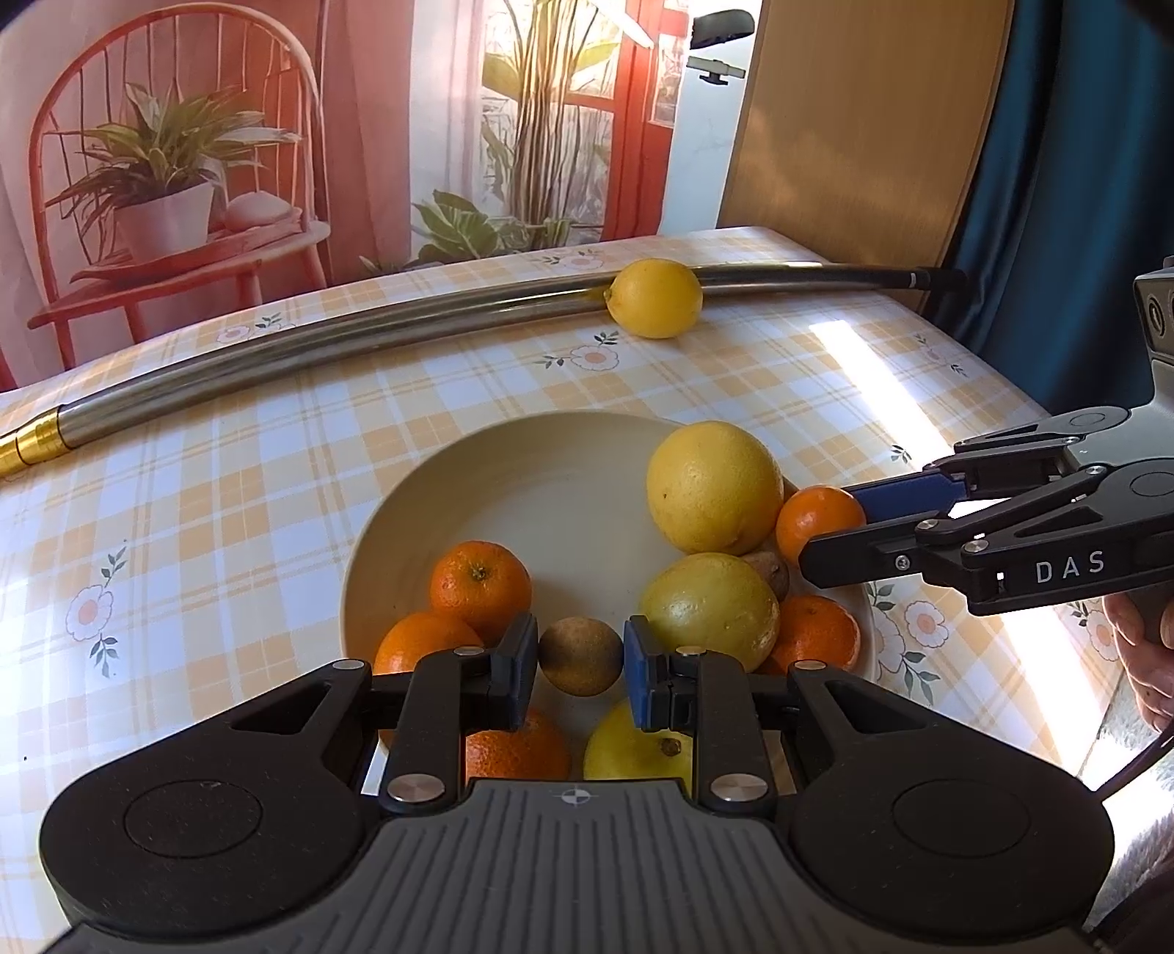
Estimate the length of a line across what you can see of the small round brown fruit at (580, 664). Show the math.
Physical span ≈ 2.2 cm
Endpoints: (580, 617), (580, 696)
Span in pixels = 696 − 617 = 79 px
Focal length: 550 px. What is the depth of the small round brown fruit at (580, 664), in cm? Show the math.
Depth = focal length × physical span ÷ span in pixels = 550 × 2.2 ÷ 79 = 15.3 cm
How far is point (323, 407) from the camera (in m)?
0.284
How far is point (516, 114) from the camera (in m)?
0.590
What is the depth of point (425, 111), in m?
0.547
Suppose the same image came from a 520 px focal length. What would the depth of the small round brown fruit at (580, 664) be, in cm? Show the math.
Depth = focal length × physical span ÷ span in pixels = 520 × 2.2 ÷ 79 = 14.5 cm
